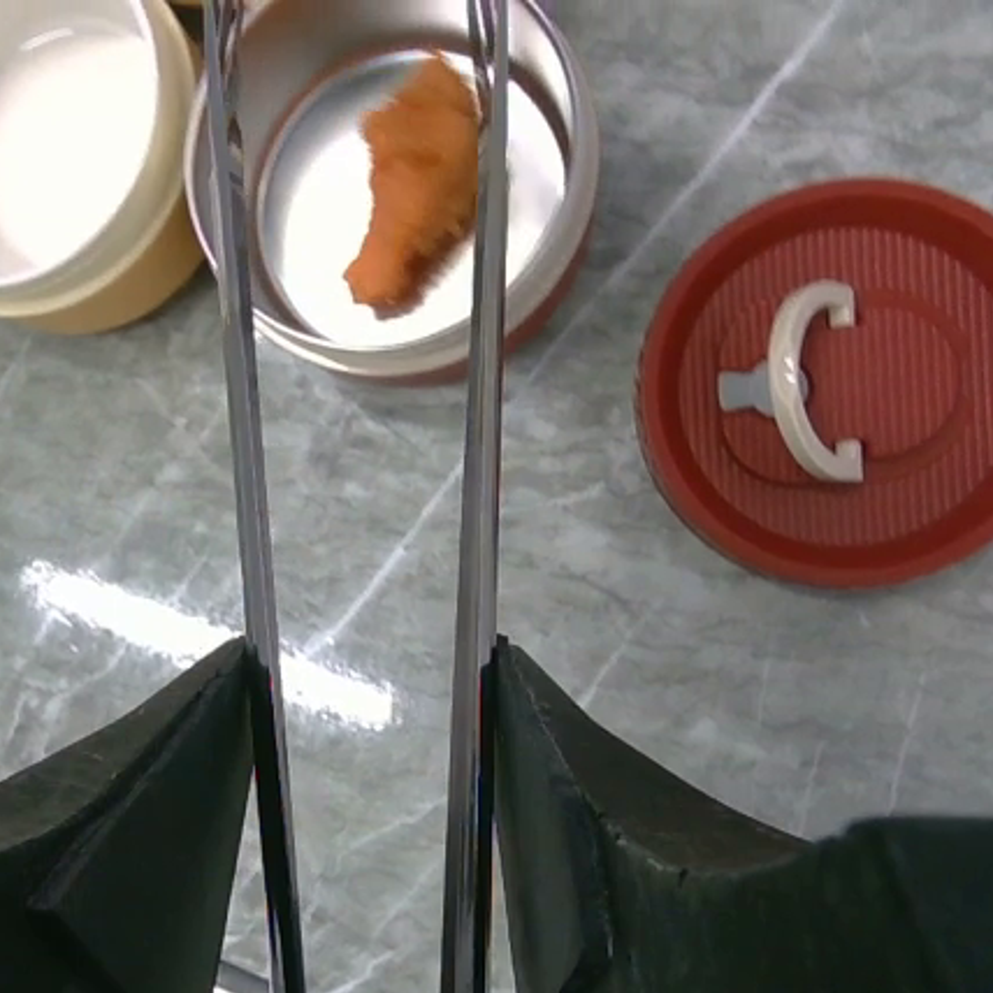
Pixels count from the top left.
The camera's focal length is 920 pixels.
Is the gripper going to be short of the silver bowl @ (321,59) even after moving 31 centimetres in the direction it points?
No.
What is the current distance between the fingertips and the red round lid?
Roughly 18.2 centimetres.
Would you say the silver bowl is left or right of the gripper?
Left.
